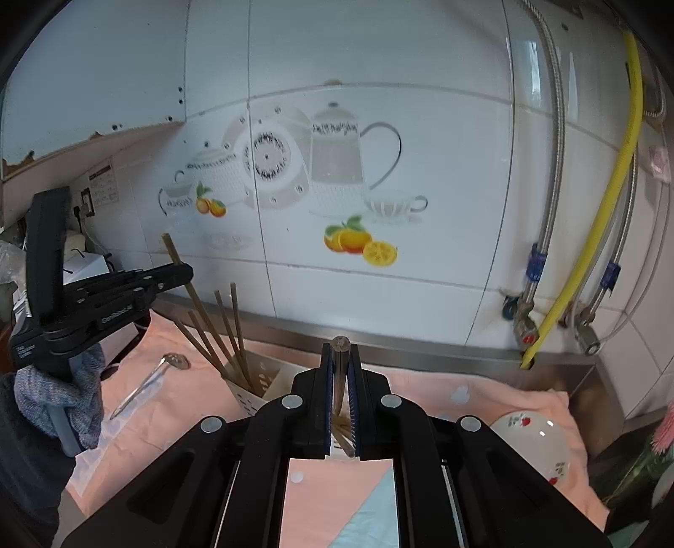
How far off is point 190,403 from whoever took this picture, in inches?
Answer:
I'd say 15.9 inches.
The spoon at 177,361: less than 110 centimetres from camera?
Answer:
Yes.
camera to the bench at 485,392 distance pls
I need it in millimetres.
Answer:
Maybe 363 millimetres.
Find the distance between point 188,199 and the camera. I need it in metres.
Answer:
Point 188,199 sits about 0.369 metres away.
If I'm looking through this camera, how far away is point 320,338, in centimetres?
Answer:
The camera is 41.7 centimetres from point 320,338.
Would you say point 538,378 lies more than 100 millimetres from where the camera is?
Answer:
Yes.
